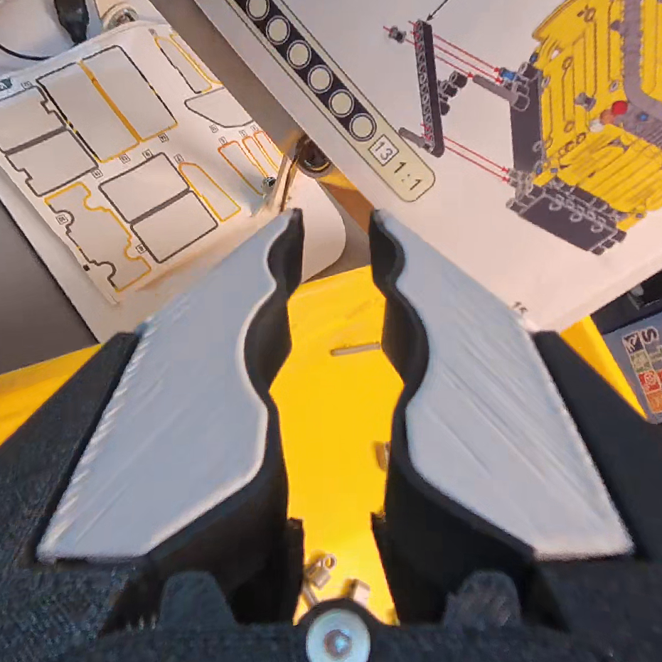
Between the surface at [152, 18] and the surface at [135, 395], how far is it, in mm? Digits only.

342

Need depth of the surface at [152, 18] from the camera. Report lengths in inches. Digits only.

13.5

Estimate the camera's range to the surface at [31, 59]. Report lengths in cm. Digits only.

30.1

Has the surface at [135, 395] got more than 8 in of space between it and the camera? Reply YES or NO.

NO

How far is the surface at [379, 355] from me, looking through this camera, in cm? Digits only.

34.5

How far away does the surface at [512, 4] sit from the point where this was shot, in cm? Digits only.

11.8

